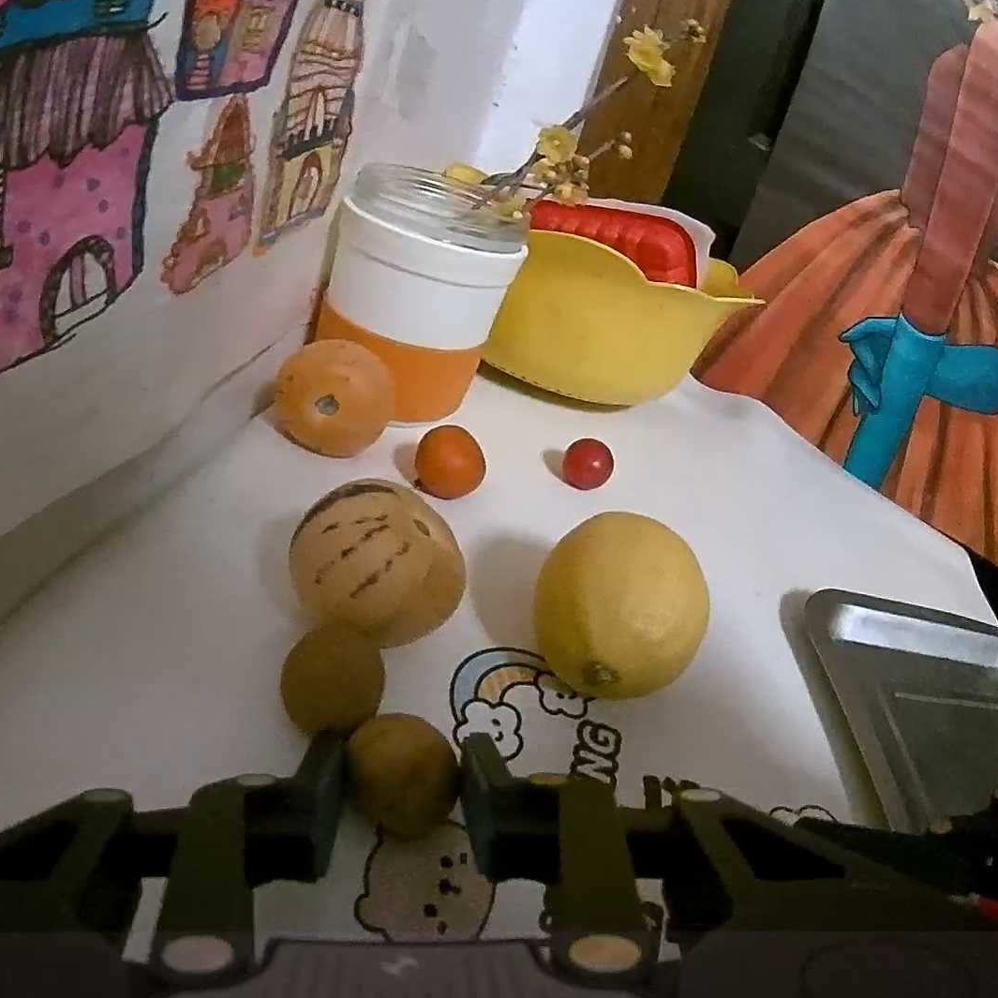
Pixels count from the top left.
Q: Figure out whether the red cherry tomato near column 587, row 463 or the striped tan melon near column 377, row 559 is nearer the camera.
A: the striped tan melon
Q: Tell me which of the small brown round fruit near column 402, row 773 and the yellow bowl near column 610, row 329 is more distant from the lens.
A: the yellow bowl
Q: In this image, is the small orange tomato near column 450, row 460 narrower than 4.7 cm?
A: yes
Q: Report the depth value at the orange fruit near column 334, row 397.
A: approximately 26.3 cm
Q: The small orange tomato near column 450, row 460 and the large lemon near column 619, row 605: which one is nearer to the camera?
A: the large lemon
